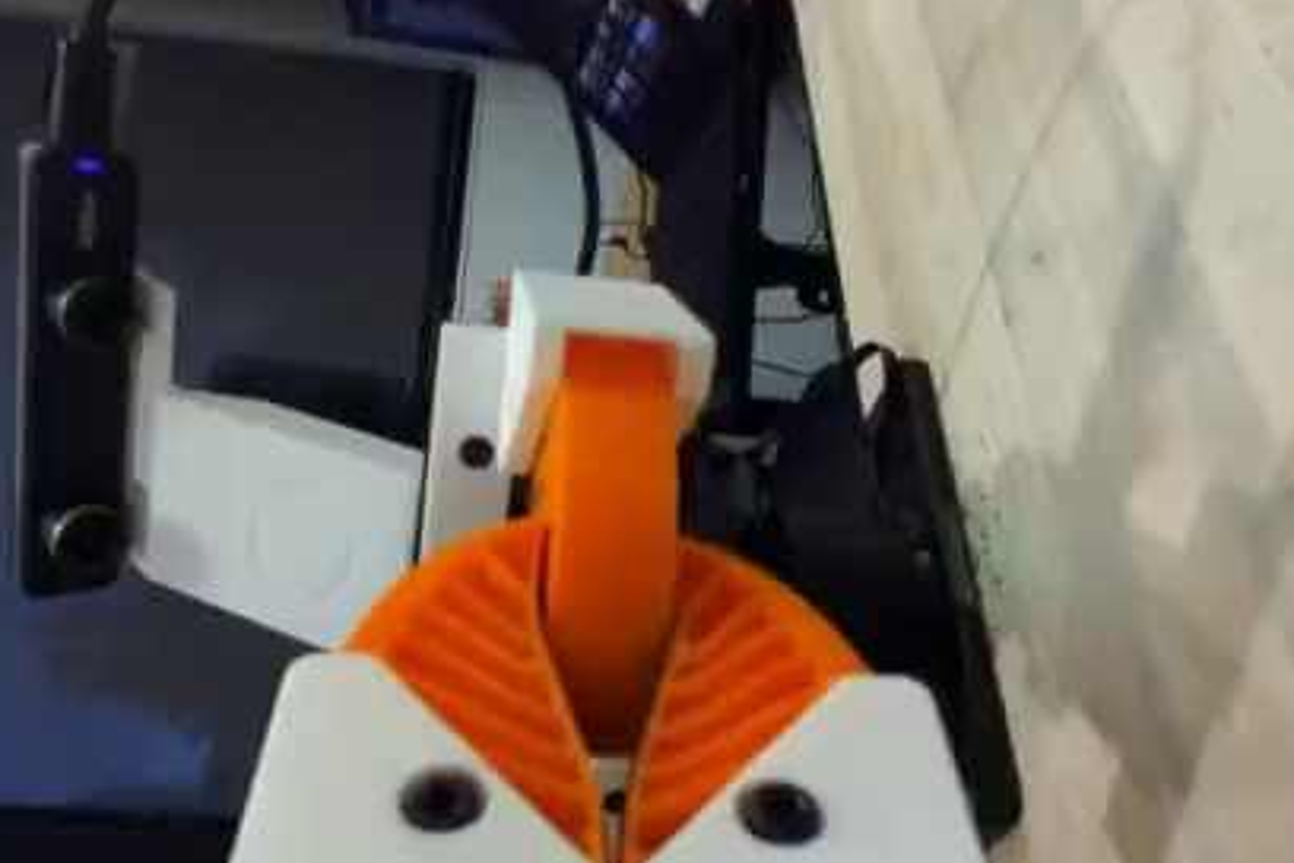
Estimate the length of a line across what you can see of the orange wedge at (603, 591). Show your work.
Physical size ≈ 5.6 cm
Endpoints: (600, 753), (610, 334)
Size in pixels = sqrt((610 - 600)^2 + (753 - 334)^2) = 419 px
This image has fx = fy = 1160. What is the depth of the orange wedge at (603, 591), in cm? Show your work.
Distance = focal length * physical size / size in pixels = 1160 * 5.6 / 419 = 15.5 cm
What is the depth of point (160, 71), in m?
2.83
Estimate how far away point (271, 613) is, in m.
0.31
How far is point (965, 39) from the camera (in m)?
0.48
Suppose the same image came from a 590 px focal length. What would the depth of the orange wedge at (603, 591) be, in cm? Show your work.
Distance = focal length * physical size / size in pixels = 590 * 5.6 / 419 = 7.9 cm
